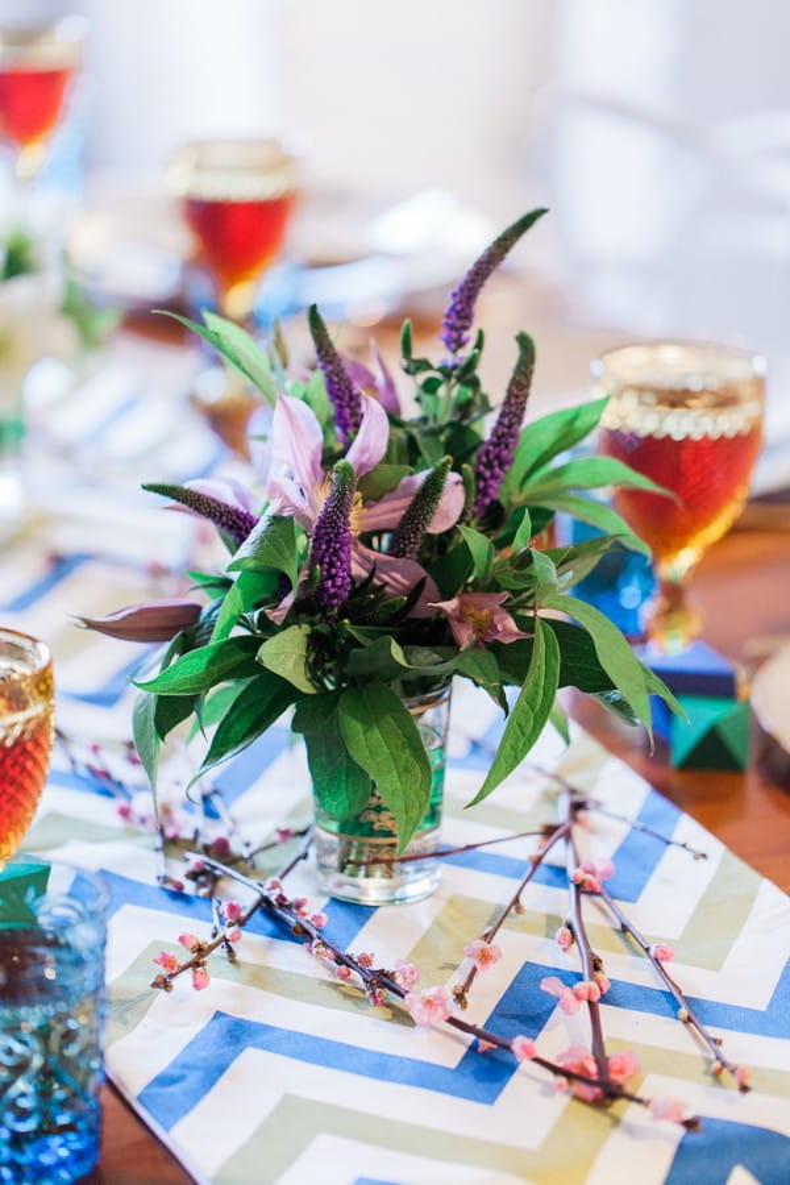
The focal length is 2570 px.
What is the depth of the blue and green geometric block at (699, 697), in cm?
119.7
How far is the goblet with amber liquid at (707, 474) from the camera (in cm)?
126.0
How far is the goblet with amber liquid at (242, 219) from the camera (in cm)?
156.8
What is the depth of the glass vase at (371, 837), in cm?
108.1
